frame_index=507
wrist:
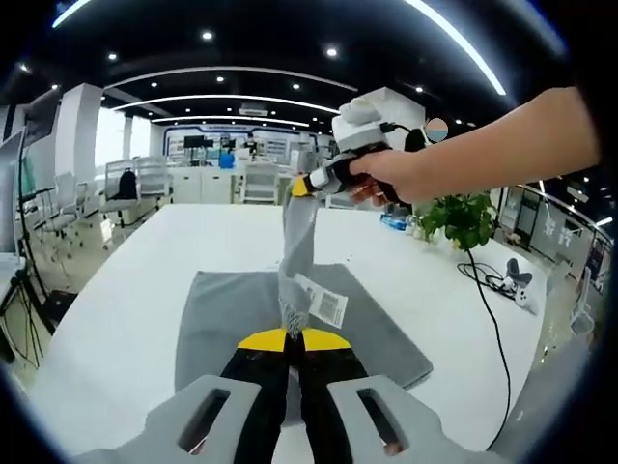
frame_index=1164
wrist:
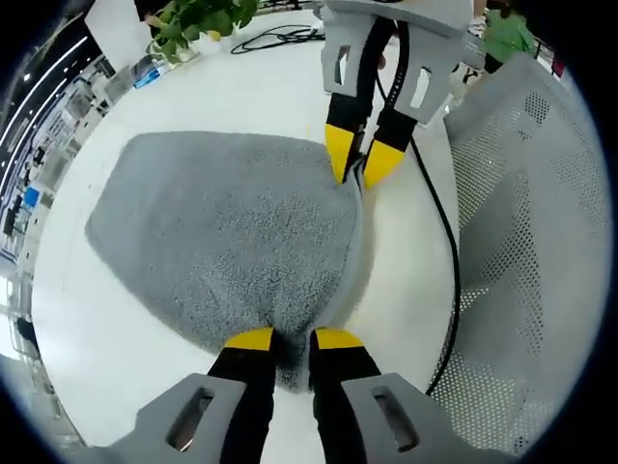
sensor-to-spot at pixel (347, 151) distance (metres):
0.13
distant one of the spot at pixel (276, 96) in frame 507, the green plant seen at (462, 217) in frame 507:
spot at pixel (276, 96) in frame 507
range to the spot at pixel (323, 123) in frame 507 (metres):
5.52
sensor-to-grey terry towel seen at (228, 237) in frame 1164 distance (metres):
0.14
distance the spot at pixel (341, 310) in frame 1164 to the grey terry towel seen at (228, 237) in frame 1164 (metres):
0.09
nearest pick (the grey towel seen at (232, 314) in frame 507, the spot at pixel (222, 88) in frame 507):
grey towel seen at (232, 314) in frame 507
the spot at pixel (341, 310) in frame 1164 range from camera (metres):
0.13
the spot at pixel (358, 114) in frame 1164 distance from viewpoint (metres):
0.11
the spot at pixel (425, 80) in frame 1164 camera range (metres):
0.07
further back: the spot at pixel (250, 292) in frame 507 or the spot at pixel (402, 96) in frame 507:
spot at pixel (402, 96) in frame 507
